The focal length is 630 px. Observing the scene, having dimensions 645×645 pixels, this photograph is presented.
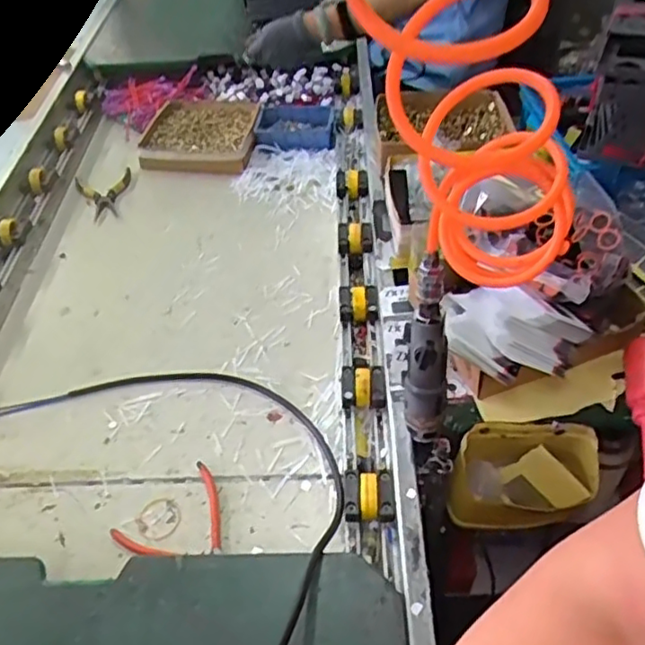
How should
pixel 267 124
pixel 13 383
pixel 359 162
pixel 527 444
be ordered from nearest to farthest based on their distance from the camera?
pixel 527 444 < pixel 13 383 < pixel 359 162 < pixel 267 124

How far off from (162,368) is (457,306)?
408mm

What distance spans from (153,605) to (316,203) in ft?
2.347

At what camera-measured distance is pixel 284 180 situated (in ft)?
3.788

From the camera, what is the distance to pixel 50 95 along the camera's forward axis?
124.9 centimetres

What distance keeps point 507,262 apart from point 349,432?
1.110 feet

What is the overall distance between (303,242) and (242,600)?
596 millimetres

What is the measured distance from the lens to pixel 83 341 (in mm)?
906

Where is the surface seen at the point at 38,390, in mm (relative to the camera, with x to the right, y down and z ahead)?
(-378, 90, 843)

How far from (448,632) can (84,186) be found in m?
1.068

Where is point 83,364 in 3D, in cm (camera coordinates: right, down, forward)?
(-32.7, 5.7, 86.9)

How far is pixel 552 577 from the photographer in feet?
1.035

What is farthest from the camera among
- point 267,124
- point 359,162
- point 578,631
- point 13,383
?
point 267,124

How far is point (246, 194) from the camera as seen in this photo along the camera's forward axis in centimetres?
113.5

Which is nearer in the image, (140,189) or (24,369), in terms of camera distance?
(24,369)

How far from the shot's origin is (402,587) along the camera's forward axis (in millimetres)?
572

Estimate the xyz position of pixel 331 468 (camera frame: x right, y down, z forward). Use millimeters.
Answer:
(11, 168, 730)

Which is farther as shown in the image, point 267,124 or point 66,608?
point 267,124

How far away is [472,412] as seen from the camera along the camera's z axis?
68.5cm

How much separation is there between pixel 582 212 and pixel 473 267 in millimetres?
291

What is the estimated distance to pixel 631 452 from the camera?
0.879 metres

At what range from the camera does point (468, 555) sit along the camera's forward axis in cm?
119.2

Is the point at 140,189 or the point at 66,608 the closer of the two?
the point at 66,608
